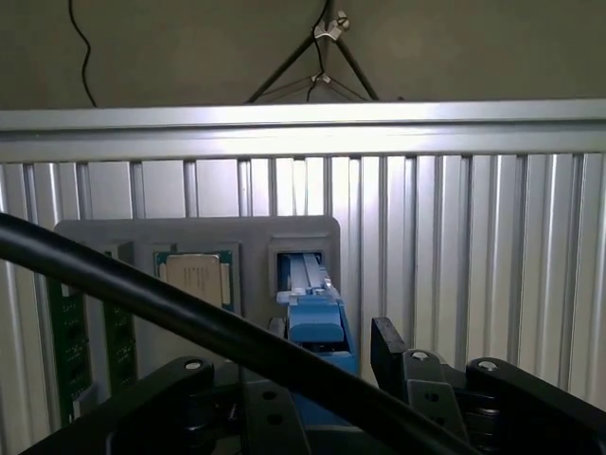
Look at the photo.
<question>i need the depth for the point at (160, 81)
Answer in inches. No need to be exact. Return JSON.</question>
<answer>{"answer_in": 42}</answer>
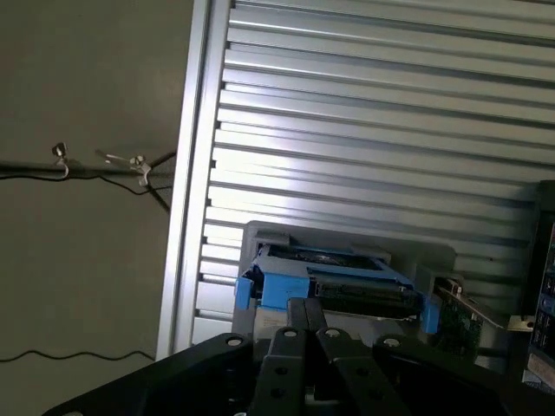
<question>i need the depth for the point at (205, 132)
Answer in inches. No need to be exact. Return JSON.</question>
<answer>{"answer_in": 14}</answer>
